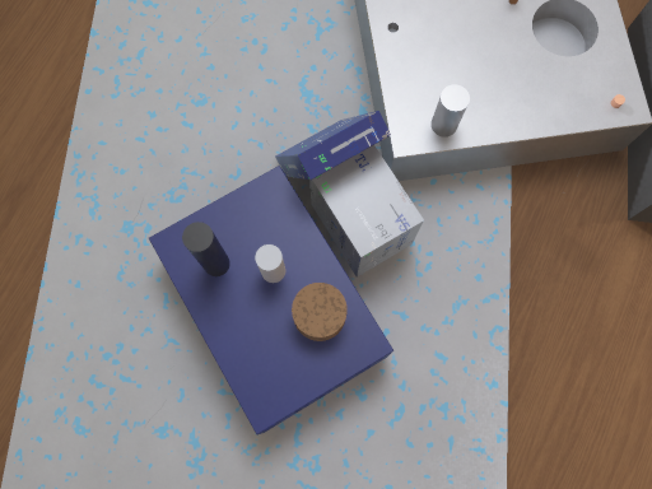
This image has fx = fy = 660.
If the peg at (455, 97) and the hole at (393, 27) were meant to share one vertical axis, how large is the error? ~3 inches.
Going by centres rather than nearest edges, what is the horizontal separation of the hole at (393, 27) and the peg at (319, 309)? ~8 inches.
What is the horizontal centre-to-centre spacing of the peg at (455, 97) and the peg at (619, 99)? ~5 inches.
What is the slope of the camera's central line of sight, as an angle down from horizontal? ~75°.
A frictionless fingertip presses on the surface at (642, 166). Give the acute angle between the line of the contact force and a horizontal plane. ~0°.
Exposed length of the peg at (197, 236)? ~3 inches.
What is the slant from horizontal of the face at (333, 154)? ~25°.
